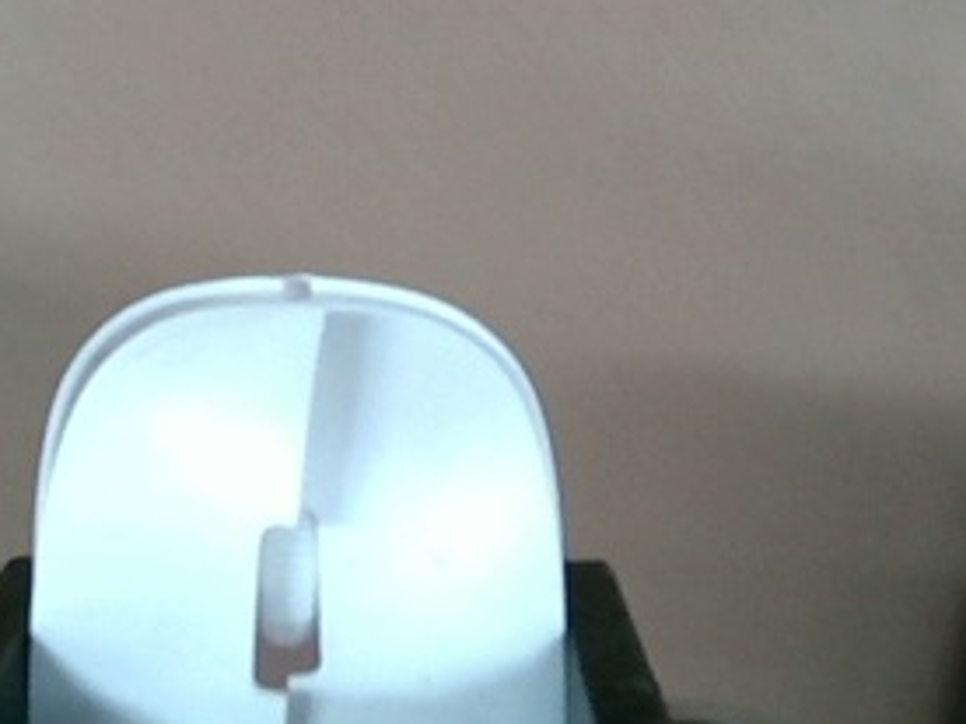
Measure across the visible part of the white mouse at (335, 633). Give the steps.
True size ≈ 5.2 cm
Opposite edges: (33, 633), (561, 633)
Size in the image = 561 - 33 = 528 px
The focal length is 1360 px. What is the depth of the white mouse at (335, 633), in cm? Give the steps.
Distance = focal length · true size / size in the image = 1360 · 5.2 / 528 = 13.4 cm
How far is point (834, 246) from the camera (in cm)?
26.3
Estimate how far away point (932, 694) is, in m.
0.261
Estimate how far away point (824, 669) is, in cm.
26.3
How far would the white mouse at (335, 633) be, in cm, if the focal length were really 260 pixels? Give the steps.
Distance = focal length · true size / size in the image = 260 · 5.2 / 528 = 2.6 cm
